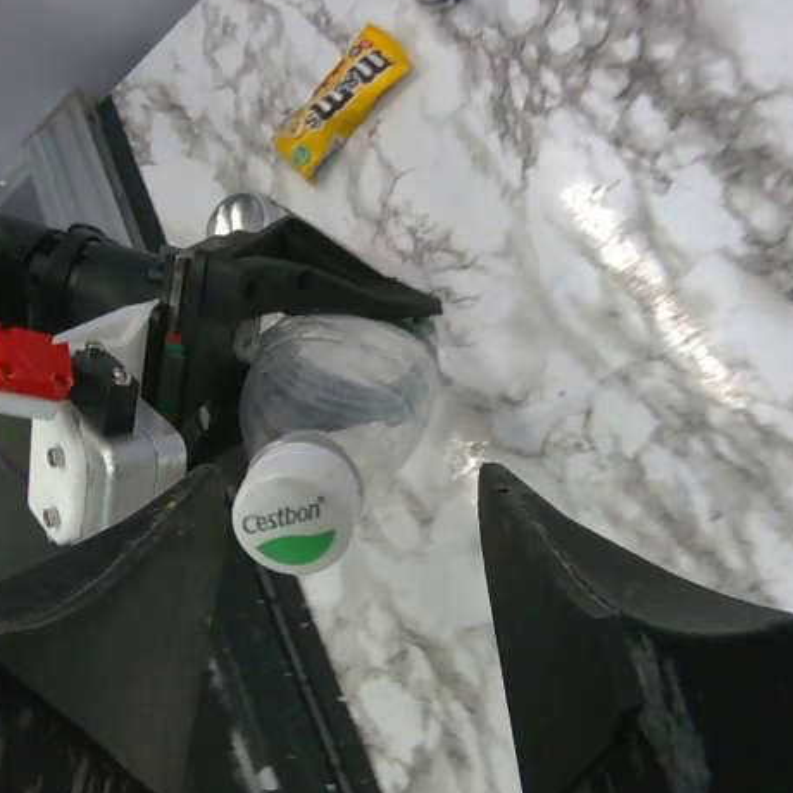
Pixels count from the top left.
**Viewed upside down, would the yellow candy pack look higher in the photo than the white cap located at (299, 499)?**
no

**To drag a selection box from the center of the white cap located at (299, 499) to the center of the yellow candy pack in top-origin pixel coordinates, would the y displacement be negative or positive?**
negative

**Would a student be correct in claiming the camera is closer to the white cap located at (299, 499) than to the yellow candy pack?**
yes

